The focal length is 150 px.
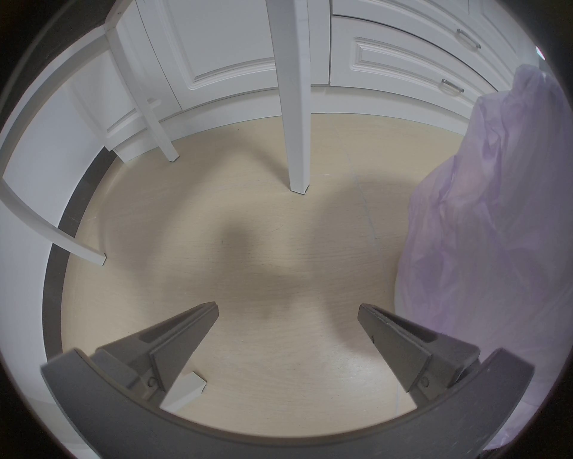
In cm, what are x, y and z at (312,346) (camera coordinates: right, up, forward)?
(3.1, -13.8, 15.5)

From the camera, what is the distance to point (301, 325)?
16.7 cm

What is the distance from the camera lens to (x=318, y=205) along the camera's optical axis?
238 millimetres

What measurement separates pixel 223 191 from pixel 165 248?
14.8cm

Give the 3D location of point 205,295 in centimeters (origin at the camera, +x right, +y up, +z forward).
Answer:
(-11.3, -9.2, 19.2)

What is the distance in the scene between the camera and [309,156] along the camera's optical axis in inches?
7.66

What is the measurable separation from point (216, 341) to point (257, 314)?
69mm

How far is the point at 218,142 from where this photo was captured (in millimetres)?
354

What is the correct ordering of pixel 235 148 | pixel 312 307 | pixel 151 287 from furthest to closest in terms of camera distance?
pixel 235 148 > pixel 151 287 > pixel 312 307

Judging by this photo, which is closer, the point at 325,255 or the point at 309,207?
the point at 325,255

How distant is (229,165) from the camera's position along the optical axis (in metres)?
0.302

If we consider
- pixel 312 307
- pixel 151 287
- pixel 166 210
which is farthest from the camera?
pixel 166 210

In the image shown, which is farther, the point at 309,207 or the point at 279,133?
the point at 279,133

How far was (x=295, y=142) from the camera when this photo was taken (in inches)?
6.51

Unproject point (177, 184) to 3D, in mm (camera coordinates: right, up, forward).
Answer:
(-247, 104, 299)

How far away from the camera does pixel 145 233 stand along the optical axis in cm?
25.0

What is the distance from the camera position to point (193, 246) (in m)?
0.227

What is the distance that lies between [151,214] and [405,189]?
0.520 m

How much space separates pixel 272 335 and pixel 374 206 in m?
0.239

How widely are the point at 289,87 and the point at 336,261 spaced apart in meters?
0.203

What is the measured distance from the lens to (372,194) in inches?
9.41

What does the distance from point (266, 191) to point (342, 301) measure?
0.203 meters
